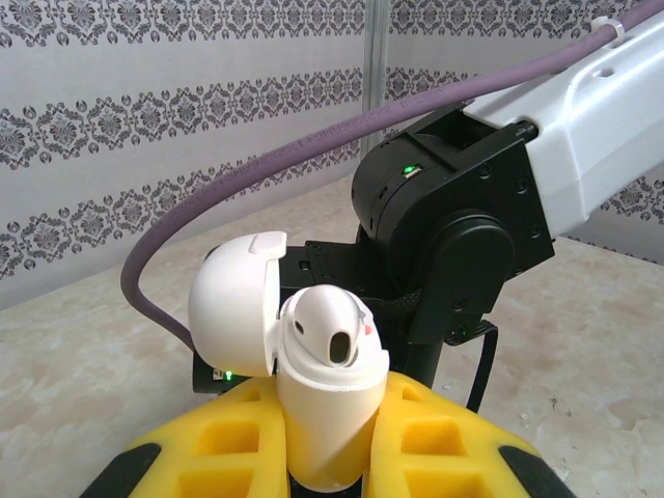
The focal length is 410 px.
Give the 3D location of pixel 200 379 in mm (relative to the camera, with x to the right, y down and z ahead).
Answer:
(-55, 56, 179)

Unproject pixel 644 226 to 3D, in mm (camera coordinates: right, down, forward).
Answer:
(537, -43, 678)

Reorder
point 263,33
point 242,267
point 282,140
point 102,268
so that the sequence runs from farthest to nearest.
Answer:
point 282,140, point 263,33, point 102,268, point 242,267

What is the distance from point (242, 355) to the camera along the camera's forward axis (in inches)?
2.72

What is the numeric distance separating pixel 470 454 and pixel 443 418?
1.0 cm

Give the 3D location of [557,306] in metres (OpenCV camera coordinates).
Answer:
(0.305, 0.071, 0.531)

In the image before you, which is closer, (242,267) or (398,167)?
(242,267)

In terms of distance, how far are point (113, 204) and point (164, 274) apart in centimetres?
12.9

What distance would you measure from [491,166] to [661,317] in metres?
0.528

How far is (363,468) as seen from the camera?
79 millimetres

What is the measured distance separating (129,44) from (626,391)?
729mm

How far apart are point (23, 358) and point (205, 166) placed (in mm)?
387

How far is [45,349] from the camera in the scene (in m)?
0.462

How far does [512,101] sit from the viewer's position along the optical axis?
166mm

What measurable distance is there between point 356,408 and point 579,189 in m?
0.136

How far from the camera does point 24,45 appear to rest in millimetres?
474

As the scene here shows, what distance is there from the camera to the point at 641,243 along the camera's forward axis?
689 mm

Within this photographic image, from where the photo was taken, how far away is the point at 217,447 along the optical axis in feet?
0.231

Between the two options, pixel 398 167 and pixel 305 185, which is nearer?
pixel 398 167

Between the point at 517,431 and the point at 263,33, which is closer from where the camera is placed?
the point at 517,431

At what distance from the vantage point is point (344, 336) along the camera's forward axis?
2.77 inches

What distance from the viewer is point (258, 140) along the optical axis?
76.3 centimetres

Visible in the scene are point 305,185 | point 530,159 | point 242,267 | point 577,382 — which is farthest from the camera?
point 305,185
